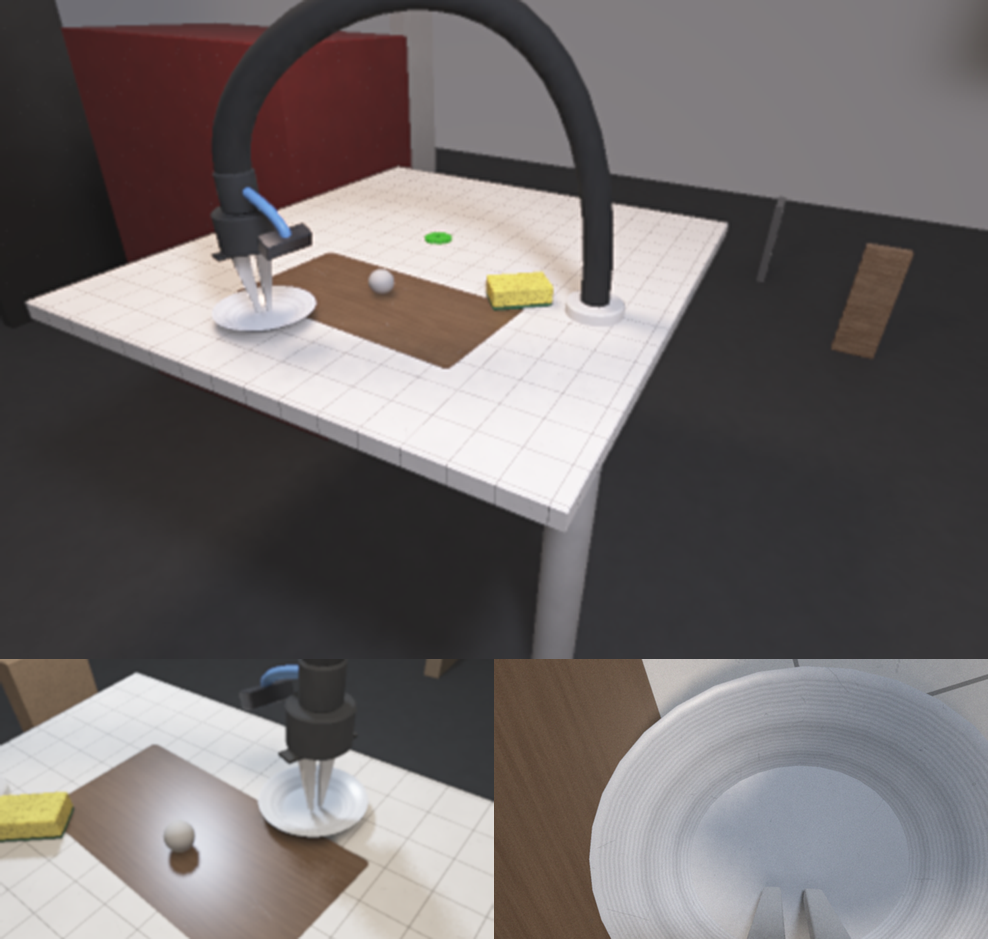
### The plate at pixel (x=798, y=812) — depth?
approx. 13.1 cm

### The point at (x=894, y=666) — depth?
approx. 11.6 cm

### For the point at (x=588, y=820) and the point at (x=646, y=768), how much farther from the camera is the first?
approx. 2.7 cm

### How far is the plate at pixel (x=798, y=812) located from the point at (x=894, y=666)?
approx. 5.5 cm

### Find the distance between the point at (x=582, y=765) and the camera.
approx. 13.6 cm

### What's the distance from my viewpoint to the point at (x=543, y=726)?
approx. 13.2 cm

